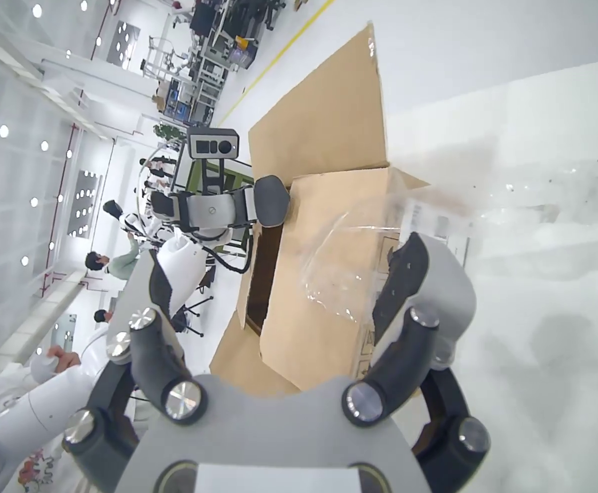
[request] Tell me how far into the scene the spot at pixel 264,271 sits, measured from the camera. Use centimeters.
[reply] The depth is 39.8 centimeters.
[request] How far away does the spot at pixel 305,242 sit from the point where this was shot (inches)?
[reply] About 10.6 inches from the camera.
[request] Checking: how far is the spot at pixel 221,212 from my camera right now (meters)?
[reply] 0.285 meters or so.
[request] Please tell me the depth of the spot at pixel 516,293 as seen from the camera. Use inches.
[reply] Close to 9.4 inches.
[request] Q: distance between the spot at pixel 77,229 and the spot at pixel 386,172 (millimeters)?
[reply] Best guess: 7842 millimeters.
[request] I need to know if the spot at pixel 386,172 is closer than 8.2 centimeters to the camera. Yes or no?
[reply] No.
